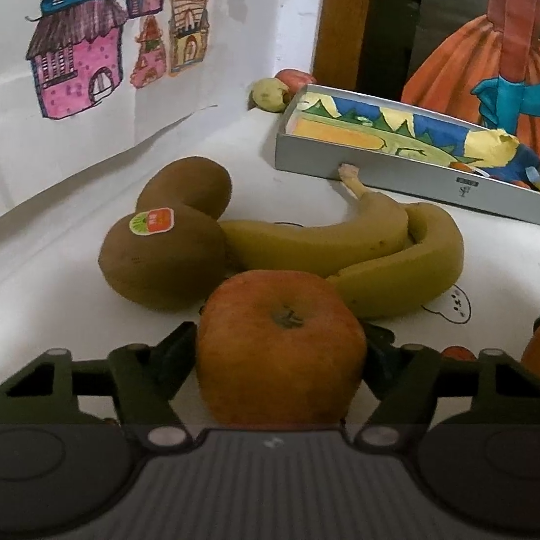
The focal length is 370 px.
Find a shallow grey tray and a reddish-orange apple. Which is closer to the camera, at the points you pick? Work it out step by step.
Shallow grey tray: at (418, 176), depth ~ 31.5 cm
Reddish-orange apple: at (278, 373), depth ~ 10.0 cm
Comparison: 10.0 < 31.5
Closer: reddish-orange apple
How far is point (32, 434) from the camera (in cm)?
5.0
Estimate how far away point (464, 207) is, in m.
0.329
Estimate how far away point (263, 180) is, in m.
0.318
